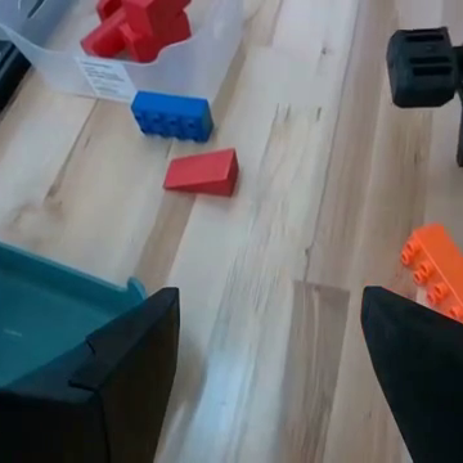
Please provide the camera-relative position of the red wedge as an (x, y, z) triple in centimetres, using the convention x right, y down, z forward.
(-2.4, -5.0, 33.1)
